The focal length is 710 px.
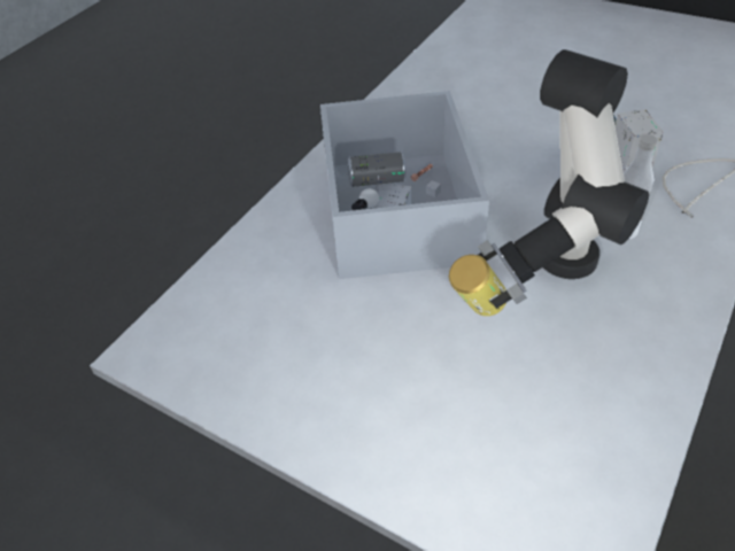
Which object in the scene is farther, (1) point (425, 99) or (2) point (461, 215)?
(1) point (425, 99)

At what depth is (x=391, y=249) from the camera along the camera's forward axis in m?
1.433

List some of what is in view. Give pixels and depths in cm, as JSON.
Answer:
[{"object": "bulb", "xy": [366, 200], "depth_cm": 149.2}, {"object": "can", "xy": [377, 169], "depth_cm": 153.7}]

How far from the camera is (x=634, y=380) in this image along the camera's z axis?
1272 mm

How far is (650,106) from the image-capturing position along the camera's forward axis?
1.866 meters

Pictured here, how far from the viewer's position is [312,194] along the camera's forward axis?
1.676 m

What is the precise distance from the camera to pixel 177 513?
1767 millimetres

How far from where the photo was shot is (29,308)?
2.287 meters

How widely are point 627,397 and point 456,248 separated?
427 millimetres

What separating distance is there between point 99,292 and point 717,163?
72.47 inches

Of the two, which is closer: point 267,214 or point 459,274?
point 459,274

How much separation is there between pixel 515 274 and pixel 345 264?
413mm

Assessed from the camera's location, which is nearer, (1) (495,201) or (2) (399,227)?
(2) (399,227)

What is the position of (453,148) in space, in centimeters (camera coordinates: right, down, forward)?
(19.3, -28.7, 161.8)

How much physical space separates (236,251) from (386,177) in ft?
1.202

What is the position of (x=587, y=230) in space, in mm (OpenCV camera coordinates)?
(336, -70, 1107)

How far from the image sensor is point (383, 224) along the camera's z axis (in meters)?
1.383

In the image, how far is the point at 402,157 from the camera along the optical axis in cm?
154.3
